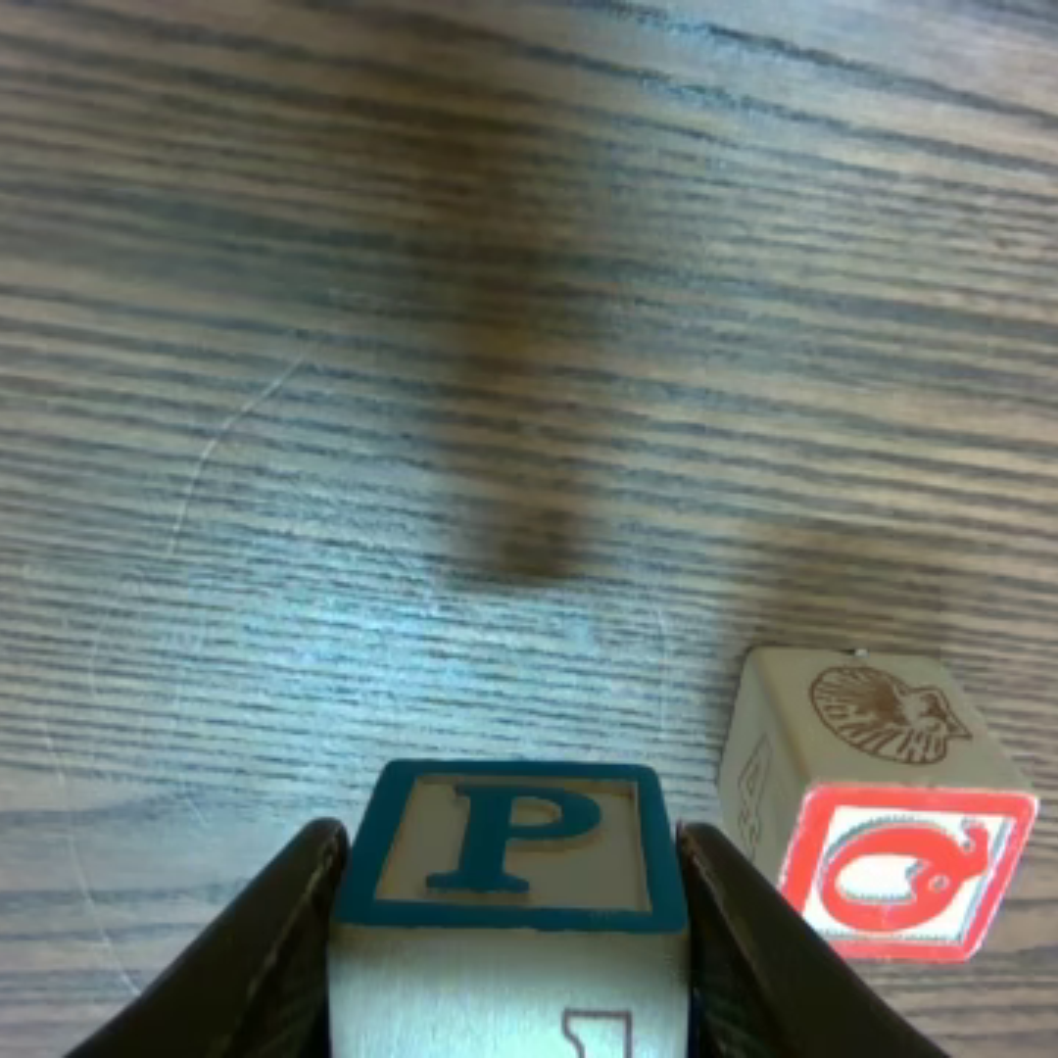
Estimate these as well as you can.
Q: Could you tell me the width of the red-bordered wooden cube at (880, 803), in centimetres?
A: 4.1 cm
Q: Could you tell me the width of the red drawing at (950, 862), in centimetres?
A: 2.0 cm
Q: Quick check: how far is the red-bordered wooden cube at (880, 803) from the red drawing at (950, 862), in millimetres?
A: 14 mm
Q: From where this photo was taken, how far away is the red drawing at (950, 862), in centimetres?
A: 11.9 cm
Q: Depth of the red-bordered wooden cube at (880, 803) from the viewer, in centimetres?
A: 11.5 cm
